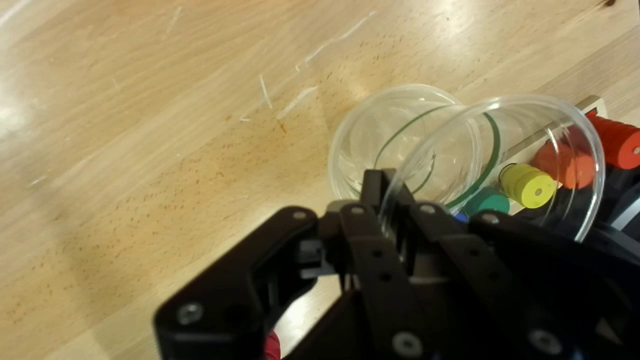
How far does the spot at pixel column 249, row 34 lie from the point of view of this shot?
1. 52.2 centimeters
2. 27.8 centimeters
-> 2. 27.8 centimeters
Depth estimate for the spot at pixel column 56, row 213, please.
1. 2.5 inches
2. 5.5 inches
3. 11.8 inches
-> 3. 11.8 inches
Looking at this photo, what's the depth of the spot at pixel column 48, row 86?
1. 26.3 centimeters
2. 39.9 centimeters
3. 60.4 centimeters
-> 1. 26.3 centimeters
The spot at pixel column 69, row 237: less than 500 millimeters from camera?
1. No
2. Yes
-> 2. Yes
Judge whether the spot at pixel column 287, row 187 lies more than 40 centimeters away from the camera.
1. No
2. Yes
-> 1. No
